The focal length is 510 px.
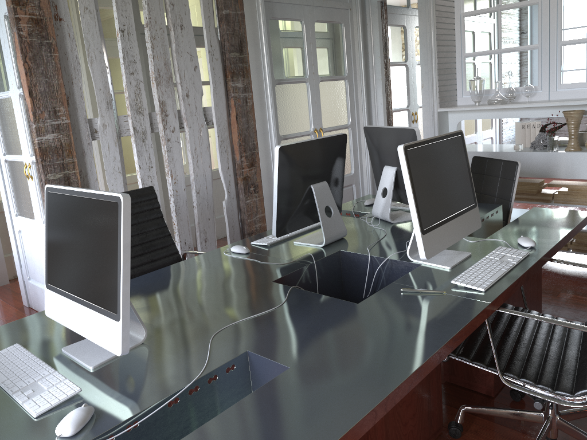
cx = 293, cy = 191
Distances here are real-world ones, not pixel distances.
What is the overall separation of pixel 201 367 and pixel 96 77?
1918 millimetres

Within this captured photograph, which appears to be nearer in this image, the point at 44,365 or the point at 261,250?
the point at 44,365

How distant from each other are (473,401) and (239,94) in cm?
227

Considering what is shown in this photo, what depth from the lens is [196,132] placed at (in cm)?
322

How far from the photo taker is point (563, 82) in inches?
149

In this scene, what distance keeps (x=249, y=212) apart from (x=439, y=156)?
184 centimetres

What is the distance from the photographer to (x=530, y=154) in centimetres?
371

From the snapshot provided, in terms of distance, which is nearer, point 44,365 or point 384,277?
point 44,365

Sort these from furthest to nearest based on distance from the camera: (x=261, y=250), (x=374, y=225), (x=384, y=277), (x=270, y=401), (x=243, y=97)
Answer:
(x=243, y=97)
(x=374, y=225)
(x=261, y=250)
(x=384, y=277)
(x=270, y=401)

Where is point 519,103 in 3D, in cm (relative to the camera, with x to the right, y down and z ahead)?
(164, -64, 370)

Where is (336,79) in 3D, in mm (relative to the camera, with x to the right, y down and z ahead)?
(356, -933, 4236)

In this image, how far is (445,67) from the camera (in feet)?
13.6

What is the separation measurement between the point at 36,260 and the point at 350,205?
7.54 ft

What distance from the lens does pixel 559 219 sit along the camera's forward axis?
94.3 inches

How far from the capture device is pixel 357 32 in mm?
4323

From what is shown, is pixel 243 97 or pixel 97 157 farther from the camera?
pixel 97 157

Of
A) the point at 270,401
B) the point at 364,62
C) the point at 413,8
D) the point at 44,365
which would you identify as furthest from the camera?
the point at 413,8

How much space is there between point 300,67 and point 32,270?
2.50m

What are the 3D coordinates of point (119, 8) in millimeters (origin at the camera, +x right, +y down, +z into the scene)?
(-955, -1004, 2787)

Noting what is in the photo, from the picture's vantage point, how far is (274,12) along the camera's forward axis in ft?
12.0

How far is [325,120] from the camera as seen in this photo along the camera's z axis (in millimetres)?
4174

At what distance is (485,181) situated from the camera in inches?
127

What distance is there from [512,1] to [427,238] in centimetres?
293
